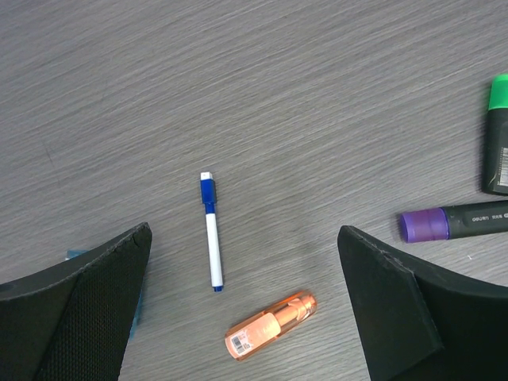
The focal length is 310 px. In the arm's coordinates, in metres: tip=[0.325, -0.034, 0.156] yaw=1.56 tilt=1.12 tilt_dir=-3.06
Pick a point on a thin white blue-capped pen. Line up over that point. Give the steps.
Thin white blue-capped pen: at (207, 180)
Where the gripper would land: (278, 246)
Offset right in the image ≈ -0.064 m
Offset up in the image ≈ 0.062 m
Image right, in the arm's axes = (cos(yaw), sin(yaw)) = (cos(1.56), sin(1.56)) = (0.011, 1.000)
Image up, in the arm's axes = (-sin(yaw), cos(yaw)) = (-1.000, 0.011)
Move = offset right * image right + offset up * image up = -0.064 * (0.011, 1.000) + 0.062 * (-1.000, 0.011) = (-0.063, -0.063) m
Target = tip + move = (0.325, -0.034) + (-0.063, -0.063) = (0.262, -0.097) m
Distance to move = sqrt((-0.063)^2 + (-0.063)^2) = 0.089 m
Already lined up (within 0.02 m)? 0.089 >= 0.02, so no
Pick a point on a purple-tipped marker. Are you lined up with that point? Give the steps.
Purple-tipped marker: at (447, 222)
Where the gripper would land: (278, 246)
Offset right in the image ≈ 0.140 m
Offset up in the image ≈ 0.017 m
Image right, in the arm's axes = (cos(yaw), sin(yaw)) = (cos(1.56), sin(1.56)) = (0.011, 1.000)
Image up, in the arm's axes = (-sin(yaw), cos(yaw)) = (-1.000, 0.011)
Move = offset right * image right + offset up * image up = 0.140 * (0.011, 1.000) + 0.017 * (-1.000, 0.011) = (-0.015, 0.140) m
Target = tip + move = (0.325, -0.034) + (-0.015, 0.140) = (0.310, 0.106) m
Distance to move = sqrt((-0.015)^2 + 0.140^2) = 0.141 m
Lined up (within 0.02 m)? 0.141 >= 0.02, so no
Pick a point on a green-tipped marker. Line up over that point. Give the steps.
Green-tipped marker: at (494, 180)
Where the gripper would land: (278, 246)
Offset right in the image ≈ 0.183 m
Offset up in the image ≈ 0.051 m
Image right, in the arm's axes = (cos(yaw), sin(yaw)) = (cos(1.56), sin(1.56)) = (0.011, 1.000)
Image up, in the arm's axes = (-sin(yaw), cos(yaw)) = (-1.000, 0.011)
Move = offset right * image right + offset up * image up = 0.183 * (0.011, 1.000) + 0.051 * (-1.000, 0.011) = (-0.049, 0.184) m
Target = tip + move = (0.325, -0.034) + (-0.049, 0.184) = (0.276, 0.150) m
Distance to move = sqrt((-0.049)^2 + 0.184^2) = 0.190 m
Already lined up (within 0.02 m)? 0.190 >= 0.02, so no
